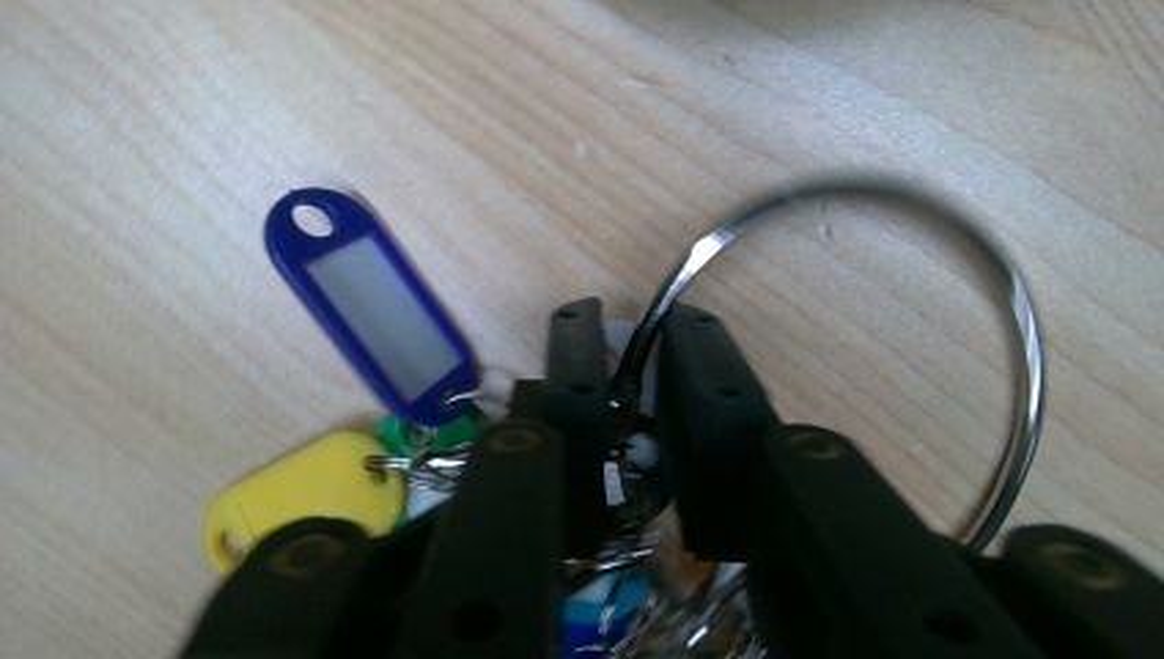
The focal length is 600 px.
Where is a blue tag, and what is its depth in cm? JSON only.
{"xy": [371, 306], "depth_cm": 10.4}
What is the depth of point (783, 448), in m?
0.070
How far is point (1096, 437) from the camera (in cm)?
11.9
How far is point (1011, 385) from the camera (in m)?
0.117
